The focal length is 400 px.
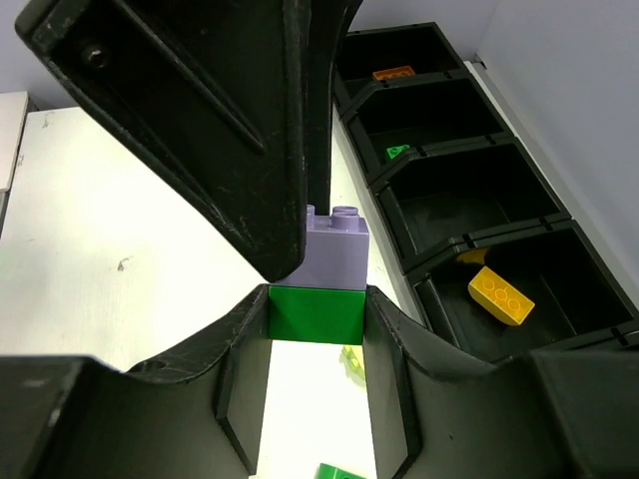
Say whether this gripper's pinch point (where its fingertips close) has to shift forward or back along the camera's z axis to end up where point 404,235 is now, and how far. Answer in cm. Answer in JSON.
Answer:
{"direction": "forward", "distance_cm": 28.0}

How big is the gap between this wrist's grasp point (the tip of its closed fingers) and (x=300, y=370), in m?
0.266

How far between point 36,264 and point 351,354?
1.194 feet

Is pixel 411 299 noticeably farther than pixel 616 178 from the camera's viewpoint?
No

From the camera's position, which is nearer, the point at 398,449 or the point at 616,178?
the point at 398,449

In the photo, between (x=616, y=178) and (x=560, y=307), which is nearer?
(x=560, y=307)

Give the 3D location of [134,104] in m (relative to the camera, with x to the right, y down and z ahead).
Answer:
(-0.045, -0.033, 0.098)

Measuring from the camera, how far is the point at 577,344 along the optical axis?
334mm

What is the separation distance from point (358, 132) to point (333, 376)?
304 millimetres

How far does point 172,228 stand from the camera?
1.544 ft

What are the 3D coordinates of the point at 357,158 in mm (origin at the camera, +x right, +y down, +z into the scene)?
(53, -102, 502)

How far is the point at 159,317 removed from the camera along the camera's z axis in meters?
0.412

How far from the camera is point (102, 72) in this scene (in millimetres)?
93

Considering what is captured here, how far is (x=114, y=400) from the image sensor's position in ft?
0.134

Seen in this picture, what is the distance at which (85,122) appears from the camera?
55.8 cm

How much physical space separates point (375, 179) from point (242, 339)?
39.8 centimetres

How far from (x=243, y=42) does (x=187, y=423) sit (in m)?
0.081

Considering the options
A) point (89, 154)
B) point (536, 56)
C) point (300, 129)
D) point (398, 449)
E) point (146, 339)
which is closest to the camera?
point (398, 449)

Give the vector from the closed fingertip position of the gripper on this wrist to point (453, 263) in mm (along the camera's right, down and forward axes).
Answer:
(140, 6, 250)

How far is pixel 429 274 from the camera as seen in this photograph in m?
0.400

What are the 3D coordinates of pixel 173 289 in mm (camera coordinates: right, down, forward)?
(-156, 57, 429)

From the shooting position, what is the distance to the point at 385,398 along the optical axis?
8.4 cm

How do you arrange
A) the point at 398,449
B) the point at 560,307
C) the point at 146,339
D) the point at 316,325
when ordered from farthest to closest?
1. the point at 560,307
2. the point at 146,339
3. the point at 316,325
4. the point at 398,449

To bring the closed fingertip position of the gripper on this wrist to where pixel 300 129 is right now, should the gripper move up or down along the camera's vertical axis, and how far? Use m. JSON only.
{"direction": "up", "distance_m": 0.048}

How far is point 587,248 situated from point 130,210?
0.508 metres

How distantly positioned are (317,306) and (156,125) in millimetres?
72

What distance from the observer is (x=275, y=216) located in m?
0.107
